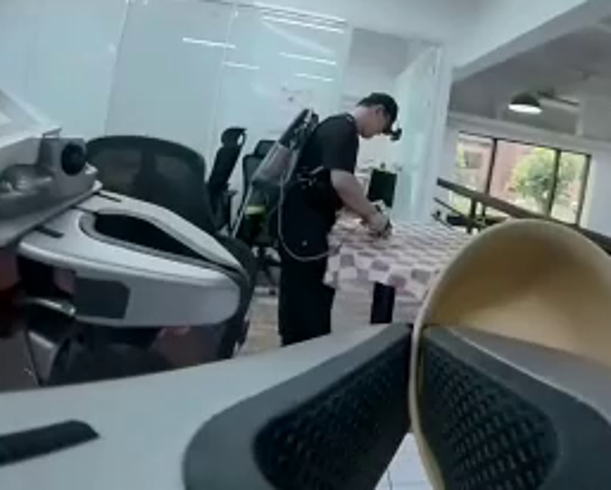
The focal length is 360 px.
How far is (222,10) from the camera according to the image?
9.550ft

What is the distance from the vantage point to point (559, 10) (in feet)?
4.317

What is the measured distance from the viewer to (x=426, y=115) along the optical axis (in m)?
3.072

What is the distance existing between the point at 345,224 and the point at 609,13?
1.903 metres

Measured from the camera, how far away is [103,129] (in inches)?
129.61

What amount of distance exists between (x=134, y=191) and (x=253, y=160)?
239.6 cm

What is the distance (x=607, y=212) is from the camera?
5.663 metres

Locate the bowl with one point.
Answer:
(538, 272)

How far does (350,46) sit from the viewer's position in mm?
2932

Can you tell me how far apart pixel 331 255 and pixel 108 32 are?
10.184 feet

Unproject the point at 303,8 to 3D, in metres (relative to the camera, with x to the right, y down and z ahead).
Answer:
(-0.137, -2.076, 2.845)

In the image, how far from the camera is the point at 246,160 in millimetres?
3136

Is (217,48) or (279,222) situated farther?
(217,48)

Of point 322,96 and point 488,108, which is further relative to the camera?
point 488,108

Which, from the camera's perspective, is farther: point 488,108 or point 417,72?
point 488,108

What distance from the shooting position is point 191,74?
3101mm

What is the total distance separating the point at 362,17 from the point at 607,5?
7.302 ft

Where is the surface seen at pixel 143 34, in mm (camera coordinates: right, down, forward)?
(-1605, -1804, 3020)
